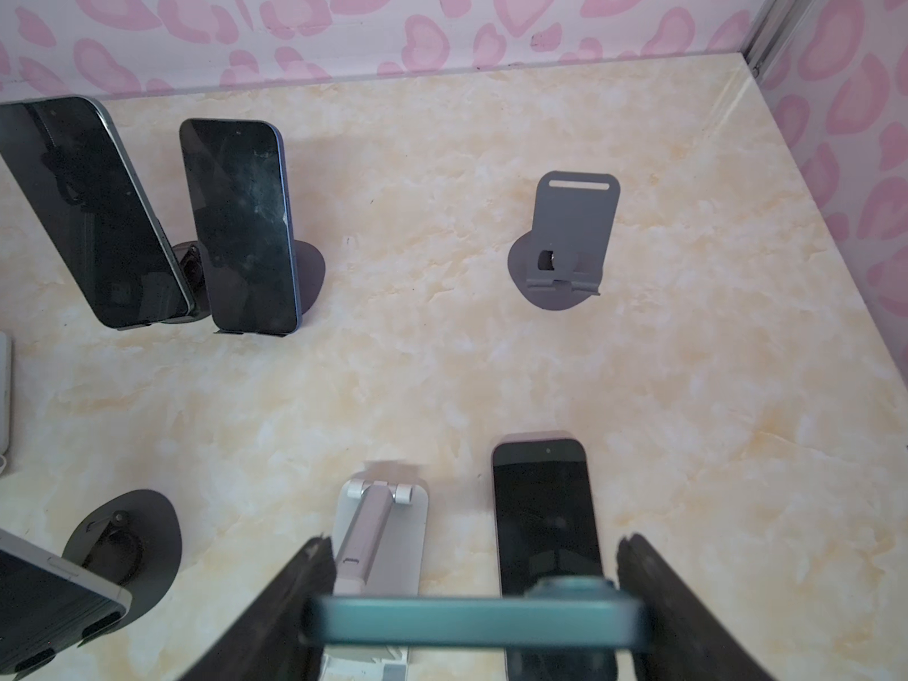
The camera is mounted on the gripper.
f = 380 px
Edge to edge, the phone at x=56, y=138 spans 0.076 m.
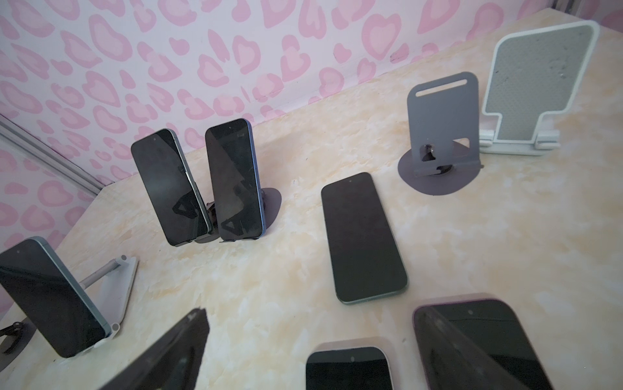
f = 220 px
Edge to edge, the dark phone at x=366, y=262 spans 0.069 m.
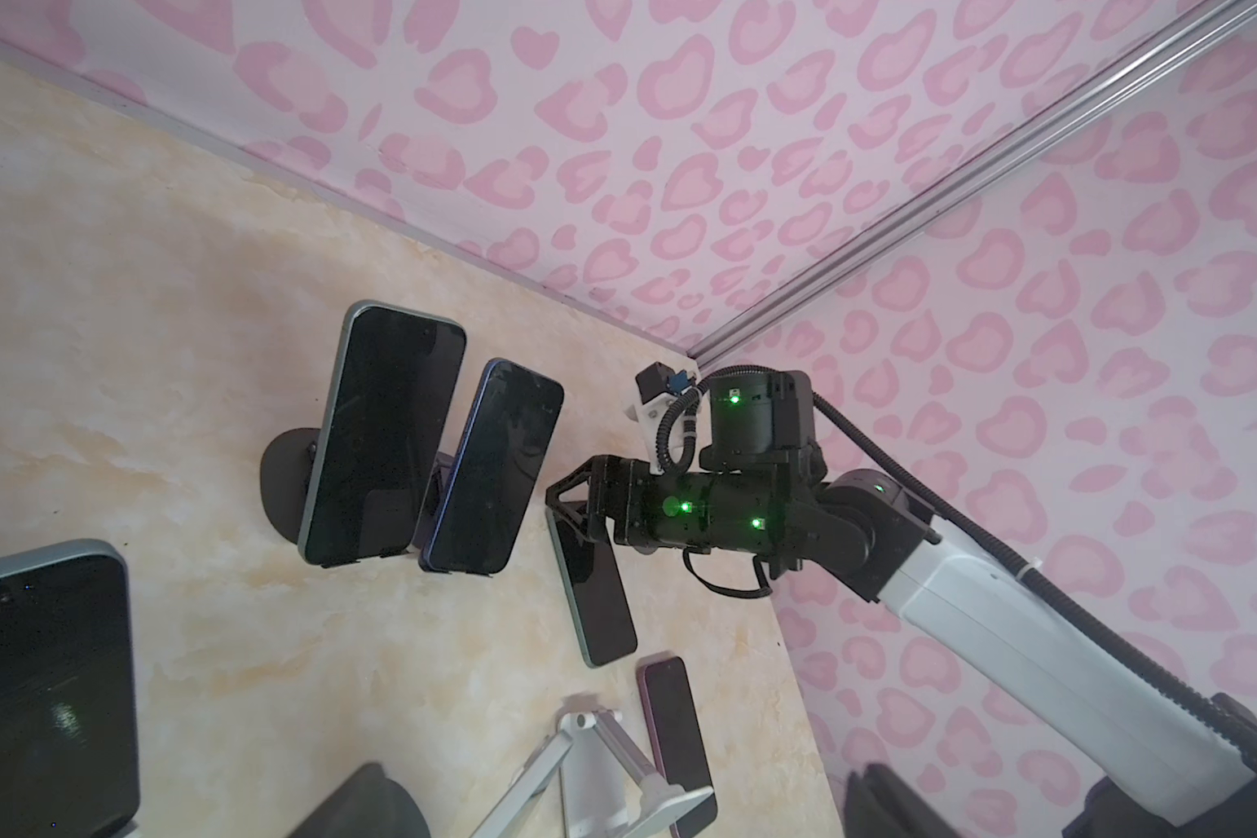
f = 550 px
Edge to edge, the large phone at x=403, y=351 spans 0.068 m.
